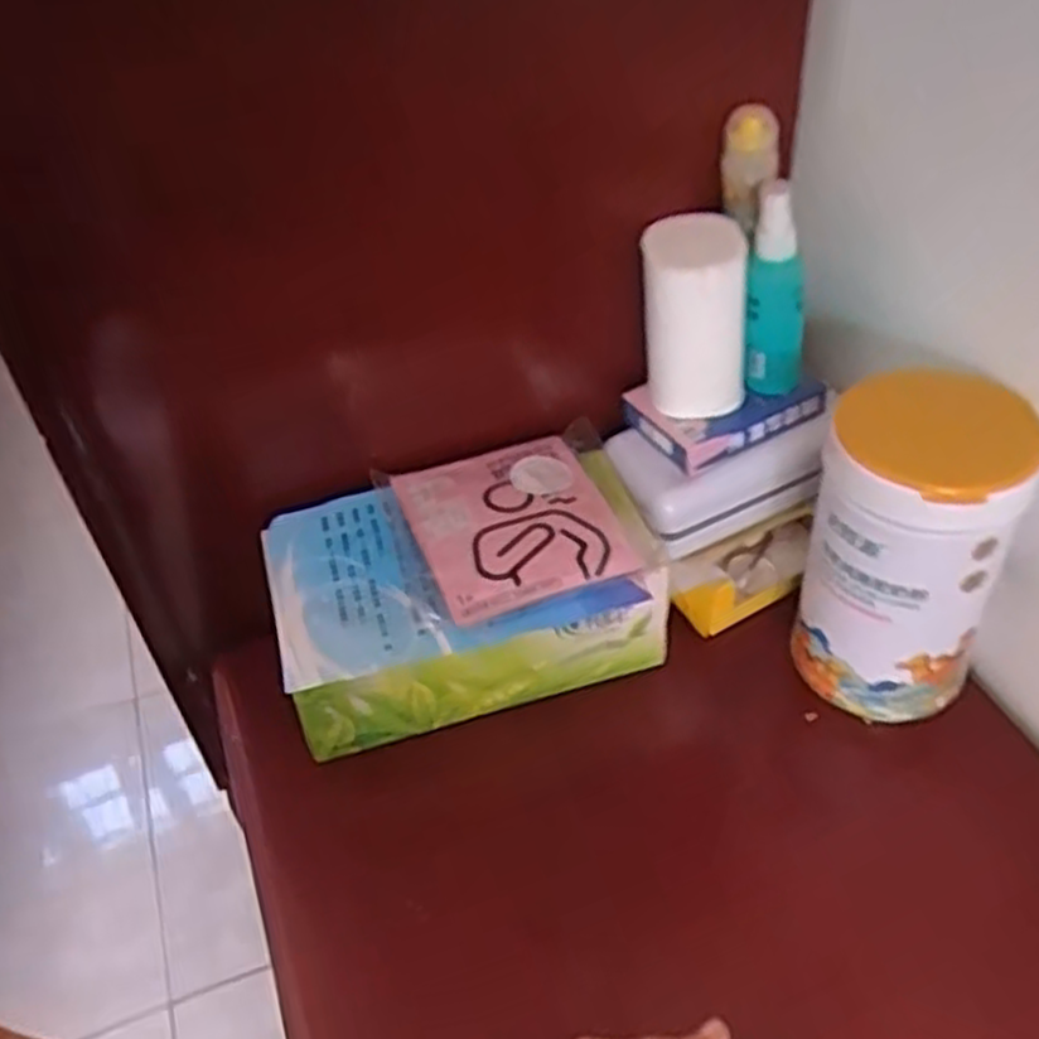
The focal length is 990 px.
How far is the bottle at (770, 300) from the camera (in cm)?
59.6
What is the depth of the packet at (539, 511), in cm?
59.9
